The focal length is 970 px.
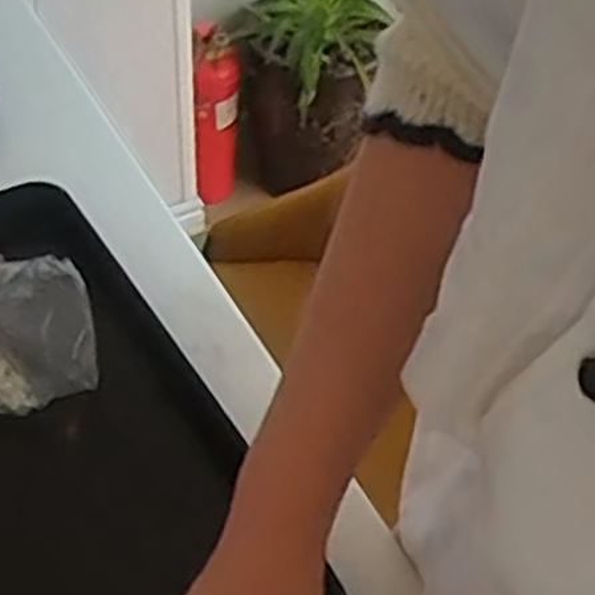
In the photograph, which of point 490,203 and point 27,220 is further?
point 27,220

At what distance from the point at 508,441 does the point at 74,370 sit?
334 millimetres

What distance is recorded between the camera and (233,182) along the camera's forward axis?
1.86m

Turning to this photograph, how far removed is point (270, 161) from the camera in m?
1.84

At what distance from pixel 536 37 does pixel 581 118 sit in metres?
0.02

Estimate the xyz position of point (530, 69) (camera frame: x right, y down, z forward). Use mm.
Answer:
(51, -50, 226)

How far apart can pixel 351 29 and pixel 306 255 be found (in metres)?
0.65

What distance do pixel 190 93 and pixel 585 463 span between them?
1.45m

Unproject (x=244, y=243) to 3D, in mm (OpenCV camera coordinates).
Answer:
(-58, -58, 1053)

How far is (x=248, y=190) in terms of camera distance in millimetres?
1869

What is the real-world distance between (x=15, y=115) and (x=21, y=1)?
36.2 centimetres

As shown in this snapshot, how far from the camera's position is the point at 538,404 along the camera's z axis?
285 millimetres

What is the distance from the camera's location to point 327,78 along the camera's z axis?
157.7cm

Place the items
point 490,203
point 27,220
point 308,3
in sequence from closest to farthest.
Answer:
point 490,203, point 27,220, point 308,3

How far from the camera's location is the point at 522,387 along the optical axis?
0.29m

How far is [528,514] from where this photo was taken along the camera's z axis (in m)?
0.30

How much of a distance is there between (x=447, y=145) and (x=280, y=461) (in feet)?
0.42

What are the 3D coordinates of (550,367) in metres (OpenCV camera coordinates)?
(0.069, 0.020, 0.277)

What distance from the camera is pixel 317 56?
5.178 feet

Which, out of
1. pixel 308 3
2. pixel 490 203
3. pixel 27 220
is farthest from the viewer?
pixel 308 3

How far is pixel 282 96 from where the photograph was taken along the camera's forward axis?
1759 mm
